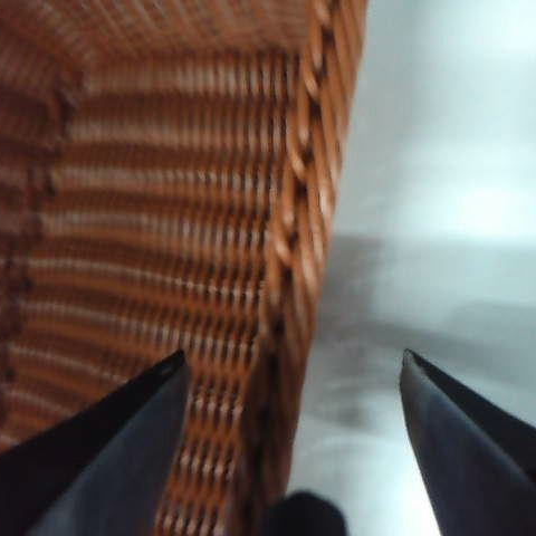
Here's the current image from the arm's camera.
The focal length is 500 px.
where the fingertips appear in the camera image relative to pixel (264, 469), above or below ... above
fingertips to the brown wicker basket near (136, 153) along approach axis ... 11.7 centimeters
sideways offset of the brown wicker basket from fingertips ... left: 6.9 centimeters
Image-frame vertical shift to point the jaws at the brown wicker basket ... up
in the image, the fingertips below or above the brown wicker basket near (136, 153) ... below
